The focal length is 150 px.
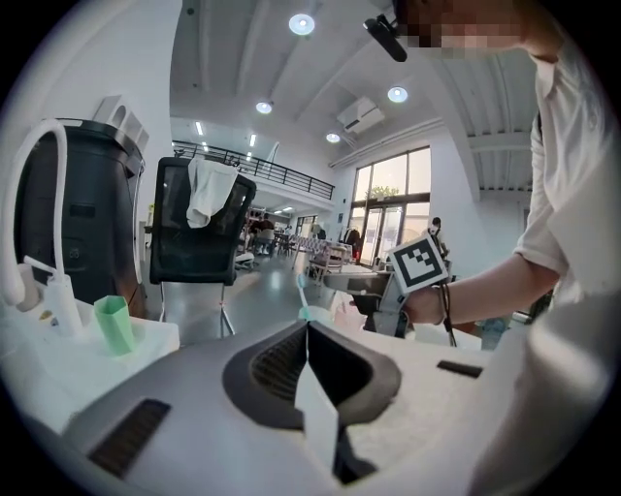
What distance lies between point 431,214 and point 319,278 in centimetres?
343.2

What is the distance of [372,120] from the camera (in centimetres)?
367.2

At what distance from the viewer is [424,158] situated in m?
3.415

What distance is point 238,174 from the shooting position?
0.611 m

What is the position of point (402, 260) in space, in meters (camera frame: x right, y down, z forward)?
(0.126, 0.016, 0.177)

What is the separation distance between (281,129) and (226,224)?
624.8cm

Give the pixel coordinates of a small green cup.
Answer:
(114, 324)

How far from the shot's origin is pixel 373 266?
437.5cm

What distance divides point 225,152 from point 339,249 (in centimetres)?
577.2

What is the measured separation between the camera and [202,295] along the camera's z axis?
1.225 metres

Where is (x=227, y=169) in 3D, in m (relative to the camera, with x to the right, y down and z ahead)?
(-0.352, -0.348, 0.548)

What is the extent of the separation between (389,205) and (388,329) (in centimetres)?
532.7

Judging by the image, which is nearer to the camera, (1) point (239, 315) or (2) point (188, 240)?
(2) point (188, 240)

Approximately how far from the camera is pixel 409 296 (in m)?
0.176

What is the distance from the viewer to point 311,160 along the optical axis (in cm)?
587.6

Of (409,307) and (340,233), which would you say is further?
(340,233)

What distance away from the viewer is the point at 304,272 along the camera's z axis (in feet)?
9.825

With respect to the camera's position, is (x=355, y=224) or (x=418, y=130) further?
(x=355, y=224)
